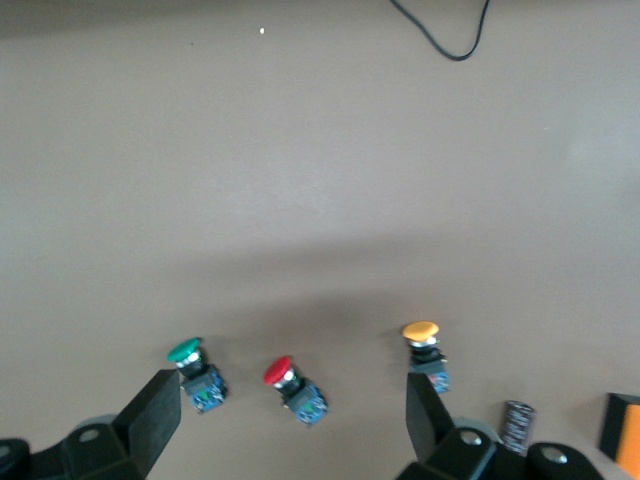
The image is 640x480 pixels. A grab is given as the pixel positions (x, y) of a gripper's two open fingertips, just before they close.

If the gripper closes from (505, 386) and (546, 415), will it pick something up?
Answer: No

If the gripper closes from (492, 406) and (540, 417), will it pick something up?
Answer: Yes

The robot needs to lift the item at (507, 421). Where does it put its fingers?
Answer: [[492, 405], [534, 432]]

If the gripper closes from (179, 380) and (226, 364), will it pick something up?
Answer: Yes

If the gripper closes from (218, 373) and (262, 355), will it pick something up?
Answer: No

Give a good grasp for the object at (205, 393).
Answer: [[181, 380], [222, 360]]

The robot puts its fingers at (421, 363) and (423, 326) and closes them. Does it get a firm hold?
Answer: No

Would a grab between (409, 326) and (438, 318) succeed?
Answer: No

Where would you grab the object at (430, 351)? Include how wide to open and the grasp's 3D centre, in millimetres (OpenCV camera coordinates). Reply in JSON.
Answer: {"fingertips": [[400, 360], [443, 339]], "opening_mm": 58, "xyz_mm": [119, 130, 464]}

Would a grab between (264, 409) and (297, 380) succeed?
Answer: No

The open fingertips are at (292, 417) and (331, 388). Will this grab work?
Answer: Yes

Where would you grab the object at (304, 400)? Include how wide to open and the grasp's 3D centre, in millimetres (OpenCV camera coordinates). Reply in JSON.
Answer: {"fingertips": [[278, 403], [314, 370]], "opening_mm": 59, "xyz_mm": [-31, 173, 459]}

